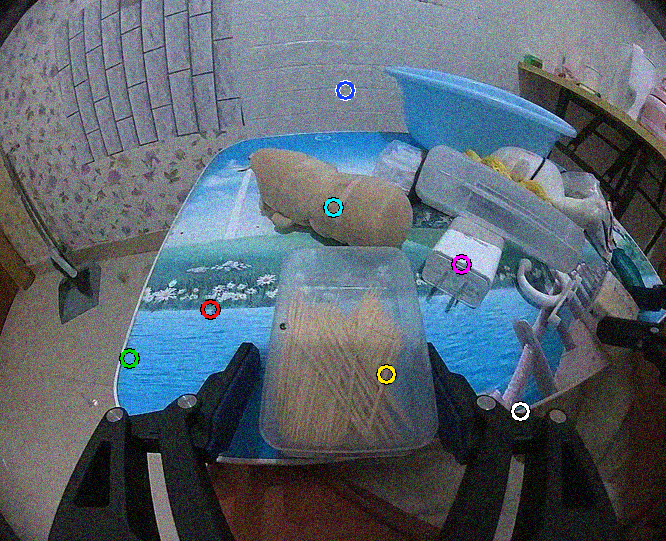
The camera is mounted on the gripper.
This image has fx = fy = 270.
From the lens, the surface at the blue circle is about 64 cm away.
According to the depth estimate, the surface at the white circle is 10 cm from the camera.
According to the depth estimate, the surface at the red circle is 14 cm from the camera.
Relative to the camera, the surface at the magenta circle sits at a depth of 13 cm.
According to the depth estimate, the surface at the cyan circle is 14 cm from the camera.
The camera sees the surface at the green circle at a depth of 12 cm.
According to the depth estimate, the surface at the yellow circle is 10 cm from the camera.
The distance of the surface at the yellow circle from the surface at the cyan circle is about 9 cm.
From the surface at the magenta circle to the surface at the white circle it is 8 cm.
